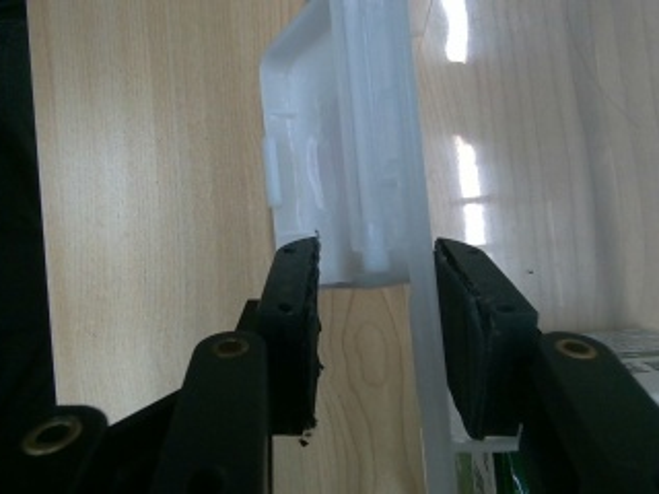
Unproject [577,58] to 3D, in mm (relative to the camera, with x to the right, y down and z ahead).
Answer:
(96, -73, 170)

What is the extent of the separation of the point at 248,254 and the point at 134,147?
65 mm

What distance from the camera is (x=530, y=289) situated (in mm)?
168

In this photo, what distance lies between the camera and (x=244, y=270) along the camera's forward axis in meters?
0.179

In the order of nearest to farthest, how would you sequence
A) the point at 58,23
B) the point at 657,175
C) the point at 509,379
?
the point at 509,379 → the point at 657,175 → the point at 58,23

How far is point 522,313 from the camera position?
71mm

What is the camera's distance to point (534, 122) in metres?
0.171

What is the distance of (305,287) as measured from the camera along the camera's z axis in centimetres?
8.4

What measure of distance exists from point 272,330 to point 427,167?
0.119 meters

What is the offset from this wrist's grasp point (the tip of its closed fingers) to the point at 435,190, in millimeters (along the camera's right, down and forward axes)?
(30, -28, 61)

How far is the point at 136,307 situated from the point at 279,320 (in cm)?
12.8

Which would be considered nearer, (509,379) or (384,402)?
(509,379)

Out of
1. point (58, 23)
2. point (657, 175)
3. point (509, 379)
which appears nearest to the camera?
point (509, 379)

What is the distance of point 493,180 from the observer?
0.562 ft

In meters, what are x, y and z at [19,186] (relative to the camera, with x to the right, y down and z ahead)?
(-0.179, -0.035, 0.261)

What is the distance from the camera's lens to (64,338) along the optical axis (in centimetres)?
18.4

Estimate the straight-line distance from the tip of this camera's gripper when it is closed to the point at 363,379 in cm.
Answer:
7.6

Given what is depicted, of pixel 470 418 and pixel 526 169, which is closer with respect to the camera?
pixel 470 418

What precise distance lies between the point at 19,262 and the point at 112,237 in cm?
10.9

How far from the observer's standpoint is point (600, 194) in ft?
0.549

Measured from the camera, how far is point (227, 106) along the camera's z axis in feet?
0.597

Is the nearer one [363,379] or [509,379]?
[509,379]

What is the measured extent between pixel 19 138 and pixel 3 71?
0.057m

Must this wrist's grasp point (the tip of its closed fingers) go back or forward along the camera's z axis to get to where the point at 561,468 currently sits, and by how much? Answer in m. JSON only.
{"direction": "back", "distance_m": 0.055}

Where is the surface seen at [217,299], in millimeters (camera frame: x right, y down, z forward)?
(-44, 21, 179)

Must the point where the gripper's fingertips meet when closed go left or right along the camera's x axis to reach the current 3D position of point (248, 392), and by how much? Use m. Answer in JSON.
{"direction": "left", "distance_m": 0.022}

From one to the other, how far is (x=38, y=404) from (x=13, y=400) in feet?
0.047
